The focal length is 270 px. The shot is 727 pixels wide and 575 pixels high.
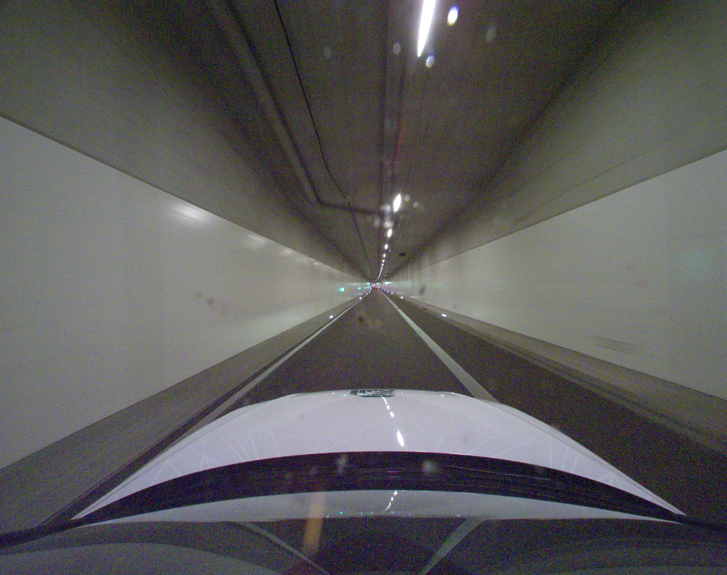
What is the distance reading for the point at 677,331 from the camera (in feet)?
12.7

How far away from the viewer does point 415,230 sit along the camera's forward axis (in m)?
17.2

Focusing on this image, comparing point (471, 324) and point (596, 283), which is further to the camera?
point (471, 324)

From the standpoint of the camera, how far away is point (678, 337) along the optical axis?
385cm

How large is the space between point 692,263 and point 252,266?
27.2 ft

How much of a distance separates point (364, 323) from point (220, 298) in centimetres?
667

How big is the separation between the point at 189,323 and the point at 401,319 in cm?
945

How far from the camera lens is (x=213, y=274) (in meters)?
5.49

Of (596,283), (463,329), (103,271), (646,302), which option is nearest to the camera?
(103,271)

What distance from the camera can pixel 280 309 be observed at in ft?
30.2

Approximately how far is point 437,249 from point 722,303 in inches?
602

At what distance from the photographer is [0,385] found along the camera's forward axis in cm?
232

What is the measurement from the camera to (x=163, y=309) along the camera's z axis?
164 inches

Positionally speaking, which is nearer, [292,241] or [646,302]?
[646,302]

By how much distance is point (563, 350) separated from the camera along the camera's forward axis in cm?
606

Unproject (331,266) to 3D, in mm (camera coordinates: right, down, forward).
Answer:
(-2754, -1423, 20452)

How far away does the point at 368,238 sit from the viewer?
1940 centimetres

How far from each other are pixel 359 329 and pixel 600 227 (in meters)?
7.16

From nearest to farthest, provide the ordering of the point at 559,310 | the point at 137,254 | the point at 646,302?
the point at 137,254, the point at 646,302, the point at 559,310

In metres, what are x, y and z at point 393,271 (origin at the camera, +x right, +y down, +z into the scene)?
(5.72, -3.27, 62.06)

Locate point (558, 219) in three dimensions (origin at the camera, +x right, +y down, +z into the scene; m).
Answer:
(4.36, -1.51, 6.26)

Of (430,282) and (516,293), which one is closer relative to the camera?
(516,293)

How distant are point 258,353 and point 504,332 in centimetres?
726
